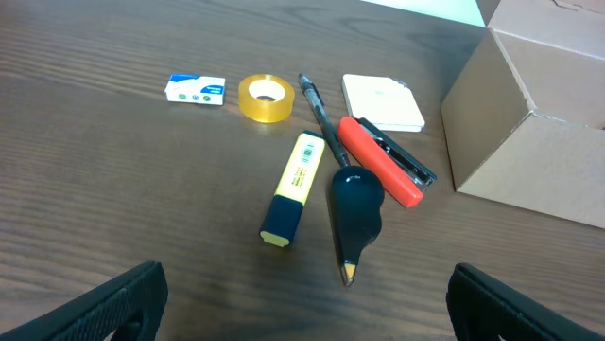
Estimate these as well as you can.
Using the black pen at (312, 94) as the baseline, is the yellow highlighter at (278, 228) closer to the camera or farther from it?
closer

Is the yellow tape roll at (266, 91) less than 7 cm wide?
Yes.

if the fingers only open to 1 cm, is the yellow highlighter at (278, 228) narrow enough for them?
No.

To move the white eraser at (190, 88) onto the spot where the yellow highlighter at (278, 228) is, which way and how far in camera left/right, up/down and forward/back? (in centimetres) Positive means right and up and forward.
+9.1, -11.9, -7.6

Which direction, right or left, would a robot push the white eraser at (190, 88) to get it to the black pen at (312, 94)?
right

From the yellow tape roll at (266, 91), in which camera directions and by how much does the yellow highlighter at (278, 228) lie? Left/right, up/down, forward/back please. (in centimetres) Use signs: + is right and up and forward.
+2.1, -12.1, -9.6

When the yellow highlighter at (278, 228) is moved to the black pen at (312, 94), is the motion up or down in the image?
up

